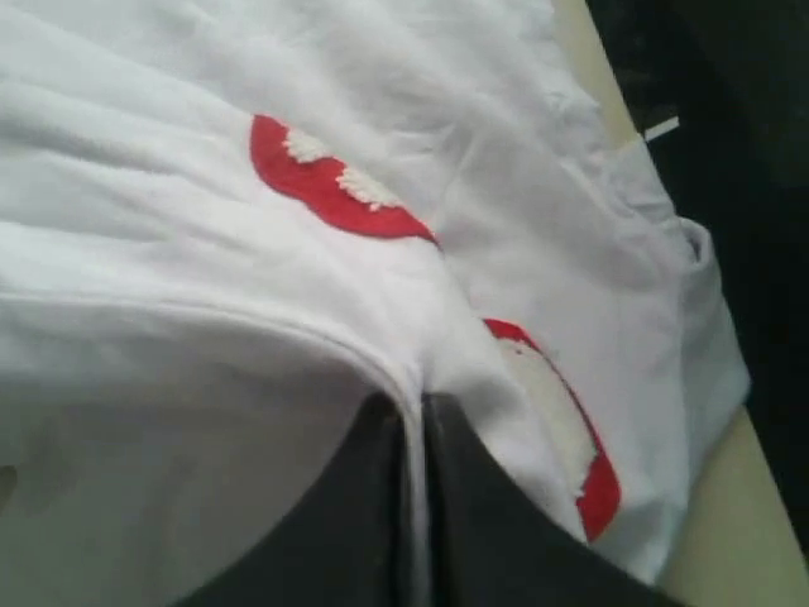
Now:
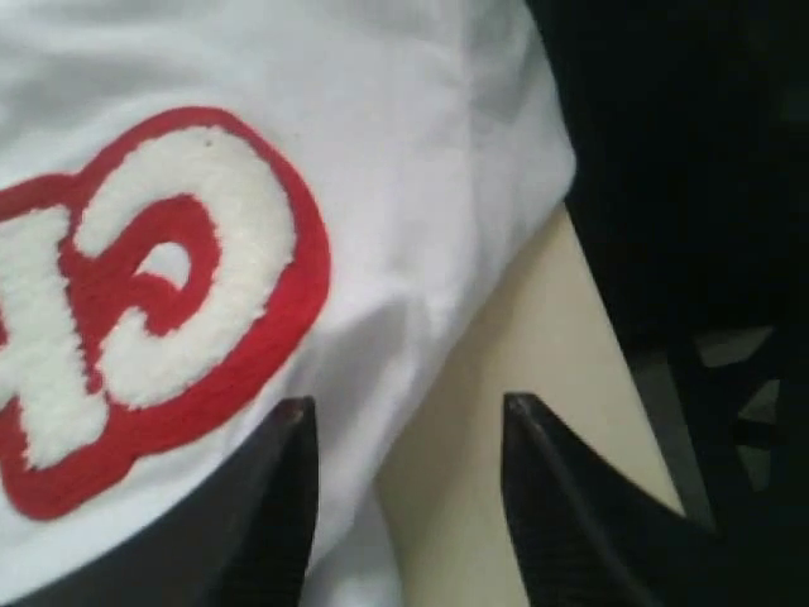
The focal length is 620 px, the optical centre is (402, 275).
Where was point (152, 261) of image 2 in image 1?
hidden
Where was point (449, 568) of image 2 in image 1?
out of view
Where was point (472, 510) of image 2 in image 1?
out of view
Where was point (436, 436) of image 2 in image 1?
out of view
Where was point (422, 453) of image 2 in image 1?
out of view
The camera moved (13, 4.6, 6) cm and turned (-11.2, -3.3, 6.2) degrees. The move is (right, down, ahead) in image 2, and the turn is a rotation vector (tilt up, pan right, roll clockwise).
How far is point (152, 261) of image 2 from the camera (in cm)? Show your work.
Same point in image 1: hidden, so can't triangulate
Depth by eye: about 17.5 cm
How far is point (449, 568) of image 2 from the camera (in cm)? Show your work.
Same point in image 1: out of view, so can't triangulate
Depth by eye: about 17.5 cm
